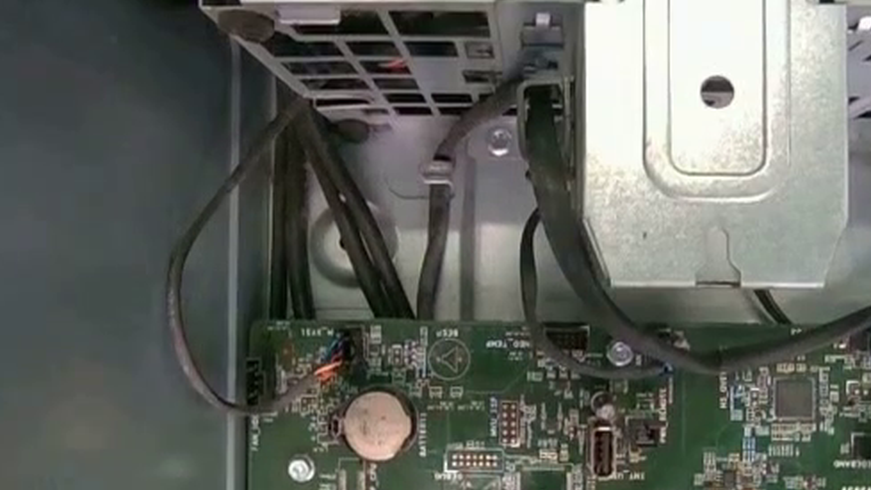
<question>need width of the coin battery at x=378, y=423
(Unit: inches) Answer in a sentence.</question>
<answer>The estimated width of the coin battery at x=378, y=423 is 0.9 in.</answer>
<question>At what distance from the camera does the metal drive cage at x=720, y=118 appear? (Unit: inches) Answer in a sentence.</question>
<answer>From the lens, the metal drive cage at x=720, y=118 is about 5.0 in away.</answer>
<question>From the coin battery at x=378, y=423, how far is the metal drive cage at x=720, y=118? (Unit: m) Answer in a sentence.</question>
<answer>The coin battery at x=378, y=423 and the metal drive cage at x=720, y=118 are 0.129 m apart.</answer>
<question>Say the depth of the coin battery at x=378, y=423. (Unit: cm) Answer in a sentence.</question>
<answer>The camera sees the coin battery at x=378, y=423 at a depth of 20.4 cm.</answer>
